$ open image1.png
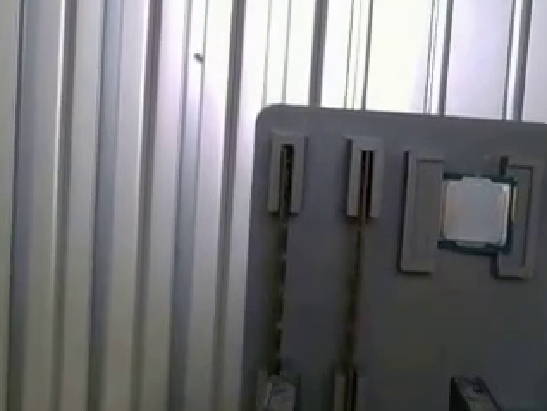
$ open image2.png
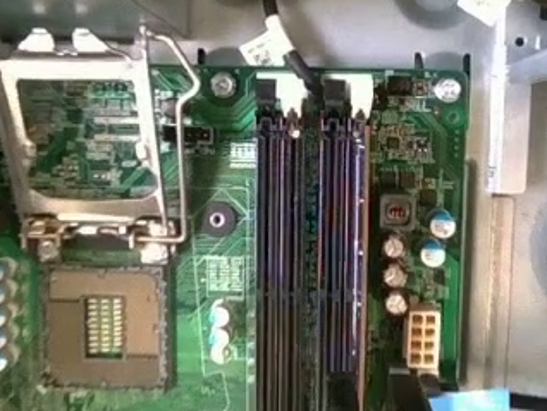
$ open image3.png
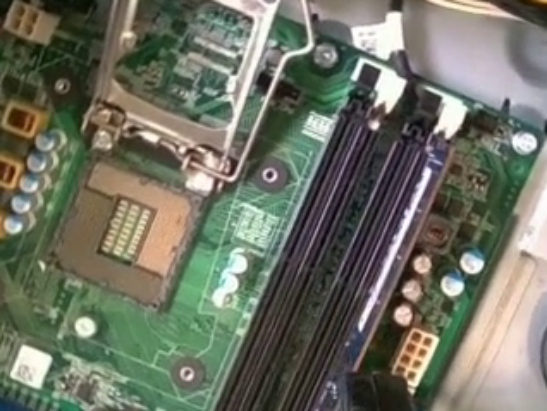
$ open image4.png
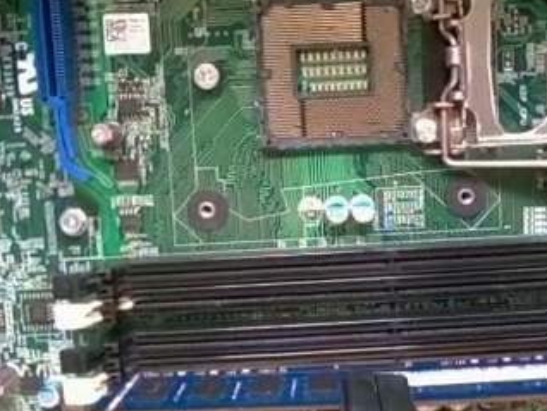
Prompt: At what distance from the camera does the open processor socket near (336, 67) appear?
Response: 193 millimeters

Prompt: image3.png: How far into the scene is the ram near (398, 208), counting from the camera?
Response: 222 millimeters

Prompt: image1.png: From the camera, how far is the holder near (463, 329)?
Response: 330 millimeters

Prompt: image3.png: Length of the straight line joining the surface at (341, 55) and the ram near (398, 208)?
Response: 54 millimeters

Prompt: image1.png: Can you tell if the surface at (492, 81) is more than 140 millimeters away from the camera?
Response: yes

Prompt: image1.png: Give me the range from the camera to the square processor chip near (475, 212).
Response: 318 millimeters

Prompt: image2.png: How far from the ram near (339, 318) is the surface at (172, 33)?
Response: 104 millimeters

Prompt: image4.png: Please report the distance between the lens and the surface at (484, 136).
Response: 185 millimeters

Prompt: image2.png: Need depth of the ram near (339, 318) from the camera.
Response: 218 millimeters

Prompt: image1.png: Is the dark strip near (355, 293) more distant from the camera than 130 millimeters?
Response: yes

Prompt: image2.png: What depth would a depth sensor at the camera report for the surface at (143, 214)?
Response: 221 millimeters

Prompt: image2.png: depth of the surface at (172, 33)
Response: 215 millimeters

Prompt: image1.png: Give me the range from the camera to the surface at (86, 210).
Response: 342 millimeters

